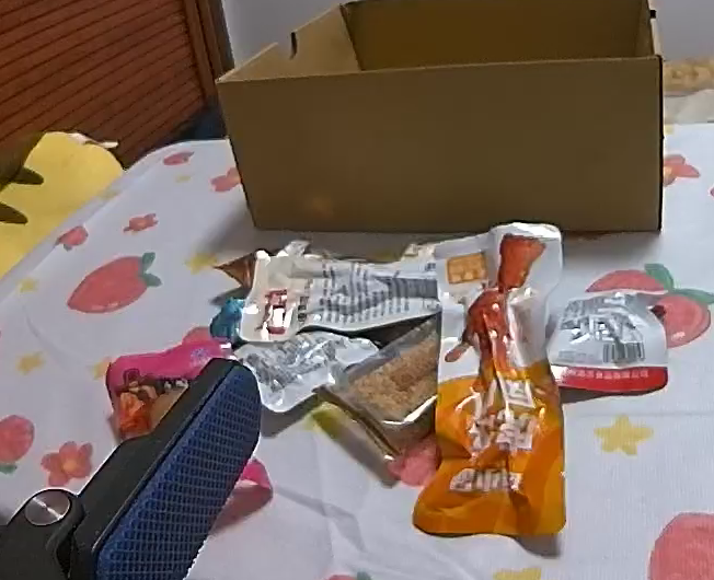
Is the point at (701, 174) more than 80 centimetres from where the picture was taken? (yes/no) no
Please report the distance between the lens and the point at (506, 145). around 40.6 centimetres
dist the point at (701, 174) to the point at (470, 163)? around 19.0 centimetres
Less than 76 centimetres between the lens and the point at (672, 313)? (yes/no) yes
Tell me the distance between the point at (506, 145) and the point at (485, 271). around 10.2 centimetres
